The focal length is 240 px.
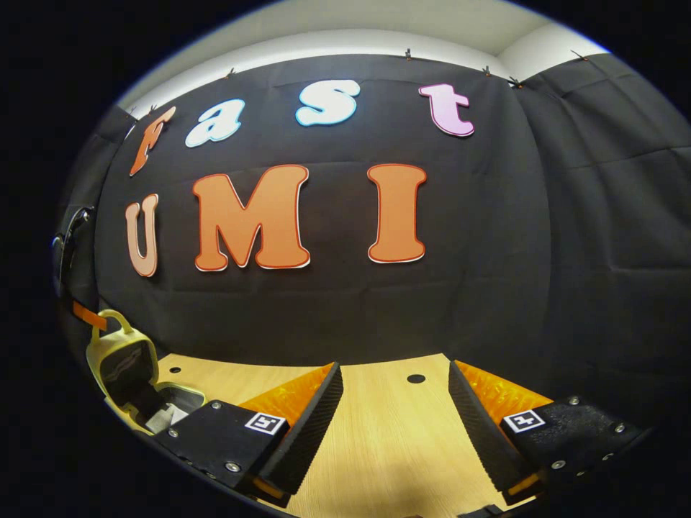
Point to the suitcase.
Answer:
[133, 378]

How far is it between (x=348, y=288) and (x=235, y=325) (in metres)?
0.373

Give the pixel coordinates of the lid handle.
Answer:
[108,314]

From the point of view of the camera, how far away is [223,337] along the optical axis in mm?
623

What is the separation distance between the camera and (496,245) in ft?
2.009

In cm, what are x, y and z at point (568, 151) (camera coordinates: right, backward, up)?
(69.1, -39.3, 42.4)

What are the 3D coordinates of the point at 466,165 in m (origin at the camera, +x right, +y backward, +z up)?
(0.357, -0.588, 0.336)

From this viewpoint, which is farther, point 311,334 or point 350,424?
point 311,334

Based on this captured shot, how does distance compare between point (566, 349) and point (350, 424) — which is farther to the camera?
point (566, 349)

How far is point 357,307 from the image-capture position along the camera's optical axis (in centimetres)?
62.1

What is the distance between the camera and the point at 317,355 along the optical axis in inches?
25.34

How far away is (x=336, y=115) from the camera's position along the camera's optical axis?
0.552 m

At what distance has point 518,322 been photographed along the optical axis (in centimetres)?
59.7

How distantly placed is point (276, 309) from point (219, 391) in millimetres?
347

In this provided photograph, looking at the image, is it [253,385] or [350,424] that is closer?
[350,424]

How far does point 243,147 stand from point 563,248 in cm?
103.9

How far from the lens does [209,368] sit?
60.8 centimetres

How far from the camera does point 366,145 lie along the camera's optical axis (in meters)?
0.566

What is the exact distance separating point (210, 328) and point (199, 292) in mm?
134
